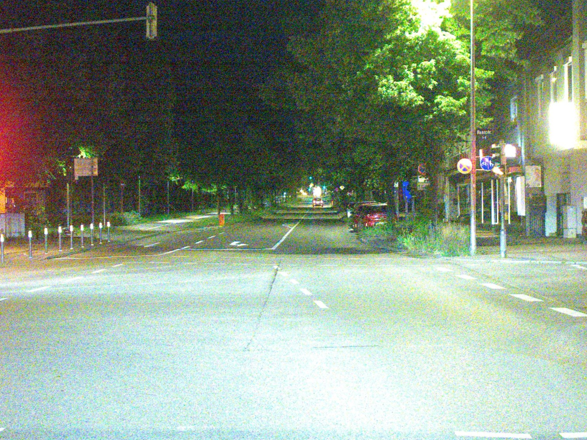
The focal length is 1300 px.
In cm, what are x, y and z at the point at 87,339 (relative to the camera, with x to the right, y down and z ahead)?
(-225, 129, 1420)

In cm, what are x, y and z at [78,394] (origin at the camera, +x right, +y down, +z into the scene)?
(-171, 137, 1032)

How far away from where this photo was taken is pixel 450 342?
46.7ft

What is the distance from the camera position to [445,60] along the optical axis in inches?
1523

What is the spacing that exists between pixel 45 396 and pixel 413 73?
29.7 meters

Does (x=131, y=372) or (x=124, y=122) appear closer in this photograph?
(x=131, y=372)

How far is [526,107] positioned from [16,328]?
138 ft

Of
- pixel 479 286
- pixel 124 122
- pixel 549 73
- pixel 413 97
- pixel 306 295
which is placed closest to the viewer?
pixel 306 295

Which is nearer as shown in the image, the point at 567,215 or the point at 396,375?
the point at 396,375

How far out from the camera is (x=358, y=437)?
843 centimetres

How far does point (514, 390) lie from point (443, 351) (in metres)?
2.74

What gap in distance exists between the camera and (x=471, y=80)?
39205 millimetres

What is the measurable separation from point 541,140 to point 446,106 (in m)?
12.6

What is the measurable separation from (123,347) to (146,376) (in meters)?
2.12

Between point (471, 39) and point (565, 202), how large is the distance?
42.4ft

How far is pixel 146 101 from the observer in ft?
224

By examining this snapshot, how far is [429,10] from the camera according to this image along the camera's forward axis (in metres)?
38.0

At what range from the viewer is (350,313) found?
18.0m

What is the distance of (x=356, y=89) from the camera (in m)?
44.0

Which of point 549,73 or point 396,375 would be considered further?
point 549,73

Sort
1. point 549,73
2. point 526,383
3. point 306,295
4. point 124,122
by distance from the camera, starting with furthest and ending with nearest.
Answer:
point 124,122 > point 549,73 > point 306,295 > point 526,383

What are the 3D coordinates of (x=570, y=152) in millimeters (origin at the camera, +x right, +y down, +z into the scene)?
(9966, -2428, 47043)

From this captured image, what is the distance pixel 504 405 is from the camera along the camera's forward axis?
9941 millimetres
